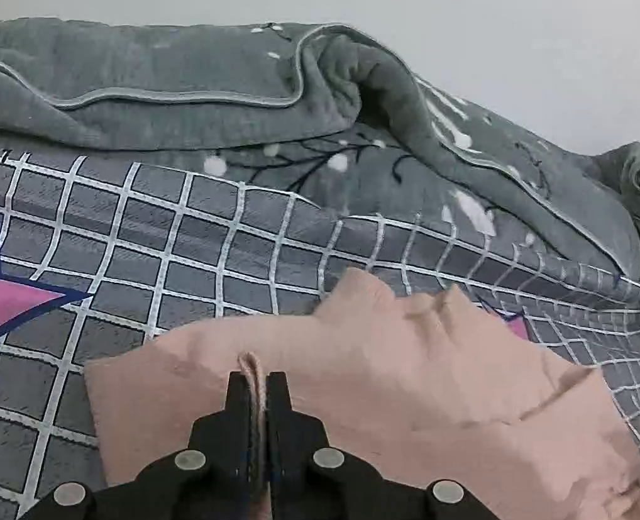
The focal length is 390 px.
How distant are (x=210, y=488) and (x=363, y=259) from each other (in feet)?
0.911

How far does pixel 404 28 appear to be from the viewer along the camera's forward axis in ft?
2.067

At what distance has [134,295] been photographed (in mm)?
225

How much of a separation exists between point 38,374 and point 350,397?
173mm

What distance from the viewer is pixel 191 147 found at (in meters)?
0.304

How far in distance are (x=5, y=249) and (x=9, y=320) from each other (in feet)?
0.243

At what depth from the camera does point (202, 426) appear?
0.089m

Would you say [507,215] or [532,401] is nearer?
[532,401]

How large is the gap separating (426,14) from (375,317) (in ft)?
2.093

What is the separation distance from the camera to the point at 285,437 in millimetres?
87

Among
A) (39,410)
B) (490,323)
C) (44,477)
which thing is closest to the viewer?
(44,477)

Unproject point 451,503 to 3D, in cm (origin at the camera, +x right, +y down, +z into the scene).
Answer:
(2.9, 4.8, 6.4)

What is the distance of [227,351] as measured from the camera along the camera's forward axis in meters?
0.200

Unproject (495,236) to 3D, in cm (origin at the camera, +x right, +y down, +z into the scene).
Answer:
(19.3, -2.8, 39.2)

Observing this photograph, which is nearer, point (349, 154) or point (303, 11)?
point (349, 154)

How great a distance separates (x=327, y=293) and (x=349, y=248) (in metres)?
0.044

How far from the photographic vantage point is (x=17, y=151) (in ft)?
0.711

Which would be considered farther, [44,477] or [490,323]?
[490,323]

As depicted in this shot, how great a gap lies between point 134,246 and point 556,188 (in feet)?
1.751

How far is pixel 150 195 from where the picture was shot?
0.253 meters

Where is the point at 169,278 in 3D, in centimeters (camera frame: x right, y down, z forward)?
(-10.4, 1.3, 25.4)

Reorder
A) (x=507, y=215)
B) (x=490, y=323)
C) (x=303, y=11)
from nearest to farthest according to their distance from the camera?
(x=490, y=323) < (x=507, y=215) < (x=303, y=11)

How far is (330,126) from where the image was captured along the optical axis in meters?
0.351
